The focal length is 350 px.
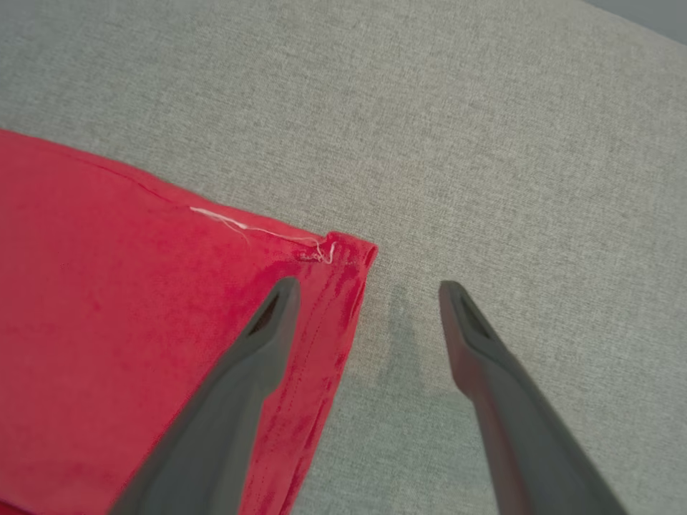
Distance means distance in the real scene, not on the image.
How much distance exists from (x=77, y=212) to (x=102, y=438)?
0.105m

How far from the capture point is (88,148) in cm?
17.1

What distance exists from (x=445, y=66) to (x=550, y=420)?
183mm

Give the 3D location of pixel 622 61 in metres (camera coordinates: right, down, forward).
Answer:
(0.166, -0.116, 0.197)

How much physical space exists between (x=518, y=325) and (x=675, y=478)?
0.123 meters

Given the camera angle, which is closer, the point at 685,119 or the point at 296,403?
the point at 296,403

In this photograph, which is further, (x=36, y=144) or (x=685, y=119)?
(x=685, y=119)

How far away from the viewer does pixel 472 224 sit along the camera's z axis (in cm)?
17.6

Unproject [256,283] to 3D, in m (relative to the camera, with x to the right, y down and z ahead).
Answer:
(-0.041, 0.012, 0.166)

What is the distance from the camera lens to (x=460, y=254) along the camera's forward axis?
17.4 centimetres

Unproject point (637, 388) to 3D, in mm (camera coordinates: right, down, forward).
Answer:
(152, 68, 174)

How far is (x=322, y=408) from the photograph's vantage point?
0.545 feet

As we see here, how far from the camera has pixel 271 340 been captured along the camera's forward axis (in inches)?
3.44

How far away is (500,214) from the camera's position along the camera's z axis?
0.178 meters

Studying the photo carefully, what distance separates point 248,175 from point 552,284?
0.531 feet

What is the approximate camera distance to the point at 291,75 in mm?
181

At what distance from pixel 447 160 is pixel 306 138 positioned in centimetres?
7.3

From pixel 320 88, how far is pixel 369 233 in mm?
80

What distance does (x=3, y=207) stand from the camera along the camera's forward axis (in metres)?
0.165

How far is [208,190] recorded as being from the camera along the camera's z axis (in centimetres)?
17.2
